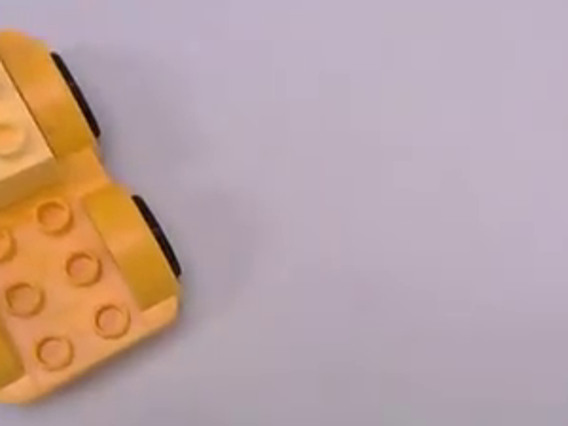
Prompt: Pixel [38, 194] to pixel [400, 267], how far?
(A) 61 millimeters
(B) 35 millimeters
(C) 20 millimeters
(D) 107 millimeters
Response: (D) 107 millimeters

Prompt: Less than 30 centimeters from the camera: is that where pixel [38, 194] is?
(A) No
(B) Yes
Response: (B) Yes

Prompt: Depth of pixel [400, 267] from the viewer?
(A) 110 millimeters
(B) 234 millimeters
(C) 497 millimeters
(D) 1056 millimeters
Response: (B) 234 millimeters

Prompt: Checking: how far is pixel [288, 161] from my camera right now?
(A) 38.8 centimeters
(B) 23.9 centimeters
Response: (B) 23.9 centimeters

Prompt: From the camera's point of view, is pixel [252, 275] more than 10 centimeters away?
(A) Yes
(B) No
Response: (A) Yes

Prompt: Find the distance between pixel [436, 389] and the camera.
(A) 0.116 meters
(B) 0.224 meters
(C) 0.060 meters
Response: (B) 0.224 meters

